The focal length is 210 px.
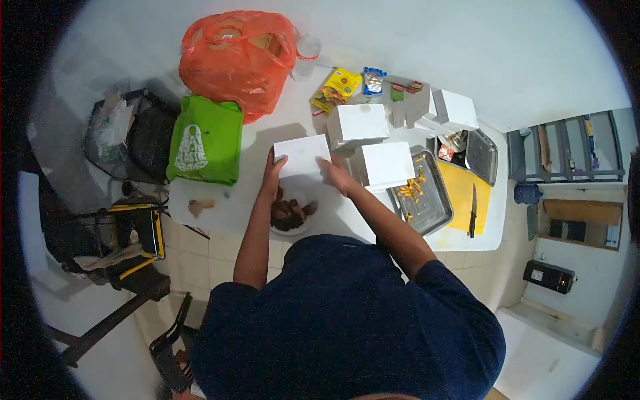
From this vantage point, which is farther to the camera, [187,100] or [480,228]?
[480,228]

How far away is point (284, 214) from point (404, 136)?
0.610 metres

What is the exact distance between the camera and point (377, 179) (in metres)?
0.589

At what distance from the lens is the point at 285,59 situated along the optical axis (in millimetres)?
488

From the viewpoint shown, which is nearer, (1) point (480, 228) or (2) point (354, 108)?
(2) point (354, 108)

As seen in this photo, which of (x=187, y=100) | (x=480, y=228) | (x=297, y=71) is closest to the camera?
(x=187, y=100)

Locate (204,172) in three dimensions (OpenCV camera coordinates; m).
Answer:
(-0.432, -0.090, 0.594)

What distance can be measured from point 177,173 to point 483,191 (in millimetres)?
1396

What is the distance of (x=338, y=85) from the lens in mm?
736

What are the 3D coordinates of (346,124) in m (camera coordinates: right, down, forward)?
(0.047, -0.237, 0.617)

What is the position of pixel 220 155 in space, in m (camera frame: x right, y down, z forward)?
(-0.377, -0.149, 0.612)

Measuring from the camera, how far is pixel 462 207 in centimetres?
87.1

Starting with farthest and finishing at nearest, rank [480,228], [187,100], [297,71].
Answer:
[480,228], [297,71], [187,100]

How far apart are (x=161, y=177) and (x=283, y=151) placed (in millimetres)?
843

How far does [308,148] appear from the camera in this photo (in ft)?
1.935

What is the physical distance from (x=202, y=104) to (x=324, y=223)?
620 millimetres

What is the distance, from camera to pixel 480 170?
2.851 ft

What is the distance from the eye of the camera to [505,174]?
95.1 centimetres

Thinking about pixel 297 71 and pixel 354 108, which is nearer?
pixel 354 108

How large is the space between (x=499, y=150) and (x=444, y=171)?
54.8 centimetres

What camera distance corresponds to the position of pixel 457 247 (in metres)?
0.841

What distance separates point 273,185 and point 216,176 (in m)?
0.256

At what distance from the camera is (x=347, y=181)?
53.2cm
